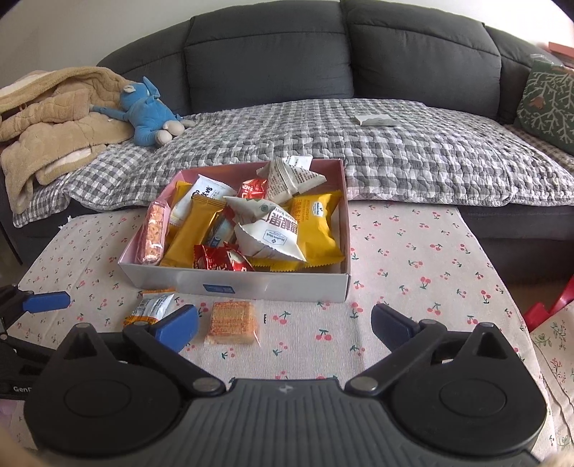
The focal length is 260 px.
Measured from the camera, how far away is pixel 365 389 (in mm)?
54

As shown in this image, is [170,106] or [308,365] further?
[170,106]

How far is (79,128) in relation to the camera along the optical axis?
0.596 metres

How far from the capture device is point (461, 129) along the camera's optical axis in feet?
1.501

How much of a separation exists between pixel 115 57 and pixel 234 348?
1.286m

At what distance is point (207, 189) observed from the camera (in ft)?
1.076

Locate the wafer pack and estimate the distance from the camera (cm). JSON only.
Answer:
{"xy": [231, 323], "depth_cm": 22.2}

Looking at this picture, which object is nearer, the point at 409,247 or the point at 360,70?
the point at 409,247

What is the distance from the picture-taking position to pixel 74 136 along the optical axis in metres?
0.571

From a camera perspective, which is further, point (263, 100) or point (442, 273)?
point (263, 100)

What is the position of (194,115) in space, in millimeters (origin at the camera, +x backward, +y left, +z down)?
(-774, 294, -423)

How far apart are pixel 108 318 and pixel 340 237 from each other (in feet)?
0.954

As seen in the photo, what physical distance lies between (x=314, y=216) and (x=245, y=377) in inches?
6.56

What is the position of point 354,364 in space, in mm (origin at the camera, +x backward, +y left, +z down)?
(-200, -58, 99)

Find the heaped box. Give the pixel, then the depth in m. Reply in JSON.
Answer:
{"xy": [273, 287], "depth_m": 0.245}

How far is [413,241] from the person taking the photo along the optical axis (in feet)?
1.012

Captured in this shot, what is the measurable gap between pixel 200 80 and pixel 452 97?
85.3 centimetres

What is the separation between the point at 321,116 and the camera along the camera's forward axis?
0.555 metres

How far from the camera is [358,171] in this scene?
1.232 ft
